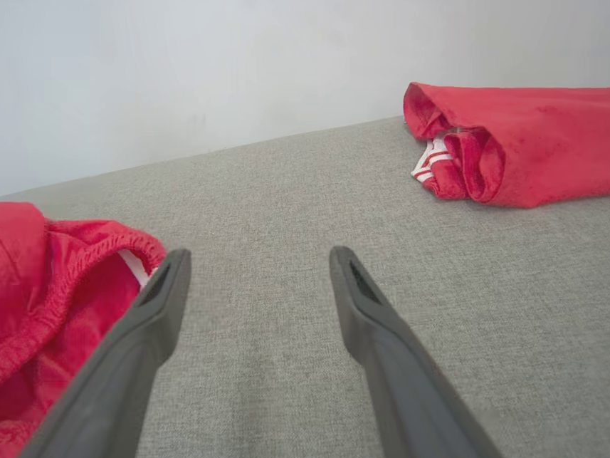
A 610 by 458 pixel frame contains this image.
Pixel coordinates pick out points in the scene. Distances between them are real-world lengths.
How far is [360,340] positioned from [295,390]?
0.283ft

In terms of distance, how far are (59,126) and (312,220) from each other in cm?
53.8

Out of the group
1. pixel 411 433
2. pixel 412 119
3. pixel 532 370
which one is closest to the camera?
pixel 411 433

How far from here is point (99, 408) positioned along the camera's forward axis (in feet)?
0.187

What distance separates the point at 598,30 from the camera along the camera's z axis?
1.703ft

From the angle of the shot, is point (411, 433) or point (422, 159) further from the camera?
point (422, 159)

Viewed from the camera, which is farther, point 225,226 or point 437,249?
point 225,226

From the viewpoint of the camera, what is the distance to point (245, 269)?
0.718ft

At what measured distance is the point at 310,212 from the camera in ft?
0.854

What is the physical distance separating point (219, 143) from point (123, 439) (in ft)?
1.849

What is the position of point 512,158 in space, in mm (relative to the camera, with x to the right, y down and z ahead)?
(128, -43, 228)

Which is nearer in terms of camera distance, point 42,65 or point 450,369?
point 450,369

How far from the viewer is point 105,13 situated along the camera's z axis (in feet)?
1.554

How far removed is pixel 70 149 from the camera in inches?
22.50

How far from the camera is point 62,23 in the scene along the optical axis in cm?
47.6

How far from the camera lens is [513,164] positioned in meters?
0.227

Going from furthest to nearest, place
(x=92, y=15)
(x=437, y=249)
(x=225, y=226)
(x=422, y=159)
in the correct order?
(x=92, y=15), (x=422, y=159), (x=225, y=226), (x=437, y=249)

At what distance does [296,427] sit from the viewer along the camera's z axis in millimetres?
143

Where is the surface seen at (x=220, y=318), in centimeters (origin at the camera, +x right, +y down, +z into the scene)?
(-4.8, 5.1, 19.0)

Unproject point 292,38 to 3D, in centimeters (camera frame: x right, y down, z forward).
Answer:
(-1.8, -27.1, 50.8)

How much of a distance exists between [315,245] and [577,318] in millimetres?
138

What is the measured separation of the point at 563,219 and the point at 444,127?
123mm

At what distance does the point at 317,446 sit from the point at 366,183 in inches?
7.73
